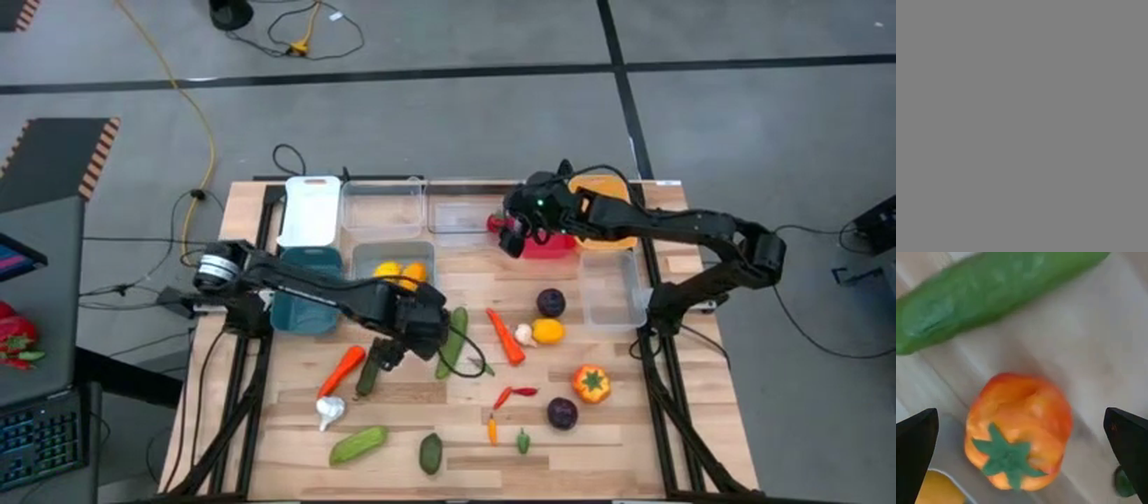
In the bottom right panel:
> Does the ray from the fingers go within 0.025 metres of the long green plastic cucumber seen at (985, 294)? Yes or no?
no
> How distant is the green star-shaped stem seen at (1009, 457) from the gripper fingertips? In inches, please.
about 1.5 inches
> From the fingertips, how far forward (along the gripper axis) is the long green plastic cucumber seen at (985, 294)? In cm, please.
about 5.2 centimetres
